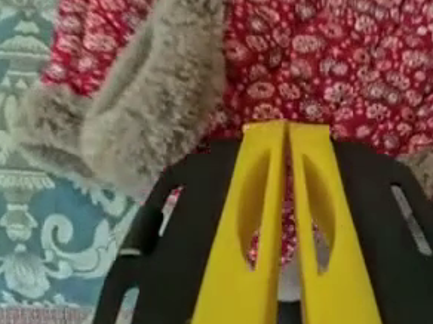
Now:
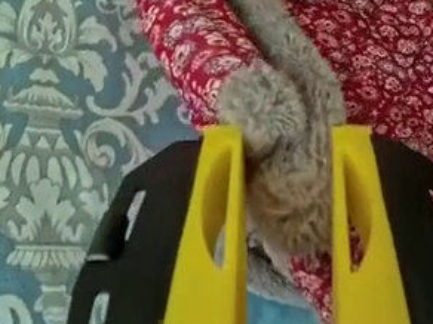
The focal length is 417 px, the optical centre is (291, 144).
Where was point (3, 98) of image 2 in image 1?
out of view
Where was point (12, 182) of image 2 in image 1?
out of view
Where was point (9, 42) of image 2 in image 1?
out of view
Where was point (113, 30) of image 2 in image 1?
out of view
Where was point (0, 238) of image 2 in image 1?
out of view
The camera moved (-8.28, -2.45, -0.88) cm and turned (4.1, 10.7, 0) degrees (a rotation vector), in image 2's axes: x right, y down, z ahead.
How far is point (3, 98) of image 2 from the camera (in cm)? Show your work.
Match in image 1: out of view, so can't triangulate
Depth ≈ 21.6 cm
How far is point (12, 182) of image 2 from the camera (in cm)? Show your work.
Match in image 1: out of view, so can't triangulate
Depth ≈ 20.6 cm
